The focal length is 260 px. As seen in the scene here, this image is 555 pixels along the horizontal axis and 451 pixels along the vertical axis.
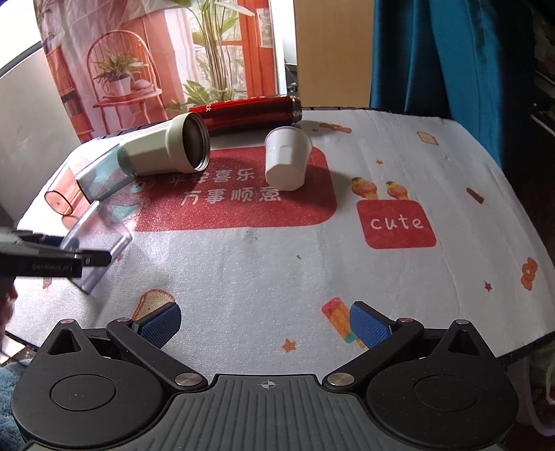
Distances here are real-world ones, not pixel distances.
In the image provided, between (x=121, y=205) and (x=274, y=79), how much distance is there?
2.258ft

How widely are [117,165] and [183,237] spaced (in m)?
0.181

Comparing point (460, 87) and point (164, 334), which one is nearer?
point (164, 334)

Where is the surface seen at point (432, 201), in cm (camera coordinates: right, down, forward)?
(22.1, -5.5, 29.6)

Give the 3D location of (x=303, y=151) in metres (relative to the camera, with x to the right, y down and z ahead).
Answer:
(0.044, -0.113, 0.305)

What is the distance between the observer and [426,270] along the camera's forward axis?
9.28 inches

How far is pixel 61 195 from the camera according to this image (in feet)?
1.007

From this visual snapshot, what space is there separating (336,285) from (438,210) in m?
0.186

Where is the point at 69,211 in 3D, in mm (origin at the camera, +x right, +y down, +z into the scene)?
(-330, -52, 336)

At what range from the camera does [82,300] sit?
24.5cm

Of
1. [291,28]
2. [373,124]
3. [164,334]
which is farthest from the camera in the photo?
[291,28]

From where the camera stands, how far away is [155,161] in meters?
0.331

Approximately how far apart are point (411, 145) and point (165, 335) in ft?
1.502

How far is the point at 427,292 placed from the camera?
221 millimetres

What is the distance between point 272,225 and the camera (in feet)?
0.956

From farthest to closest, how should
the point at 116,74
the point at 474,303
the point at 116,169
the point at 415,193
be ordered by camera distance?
the point at 116,74 → the point at 116,169 → the point at 415,193 → the point at 474,303

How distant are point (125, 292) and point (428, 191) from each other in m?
0.404

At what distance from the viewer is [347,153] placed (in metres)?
0.370

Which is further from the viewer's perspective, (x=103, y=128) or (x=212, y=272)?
(x=103, y=128)

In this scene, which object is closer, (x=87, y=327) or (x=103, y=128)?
(x=87, y=327)

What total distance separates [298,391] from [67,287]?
33.6 cm

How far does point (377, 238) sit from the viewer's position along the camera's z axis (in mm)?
268

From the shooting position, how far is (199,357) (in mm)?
205
